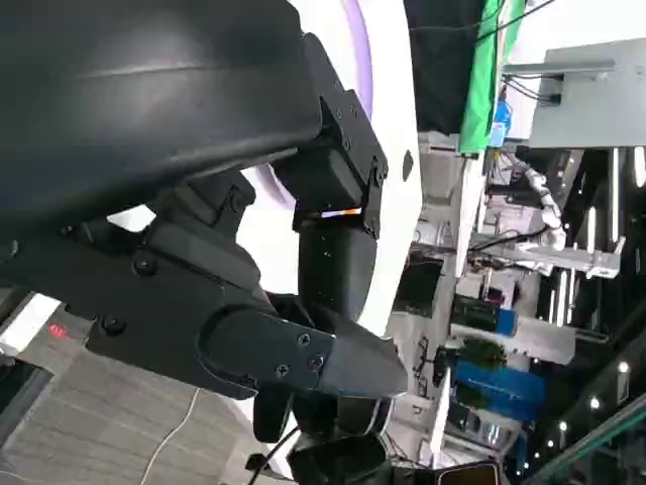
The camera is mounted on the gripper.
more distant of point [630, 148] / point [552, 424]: point [552, 424]
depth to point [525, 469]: 4.25 m
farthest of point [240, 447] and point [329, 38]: point [240, 447]
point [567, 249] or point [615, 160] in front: point [567, 249]
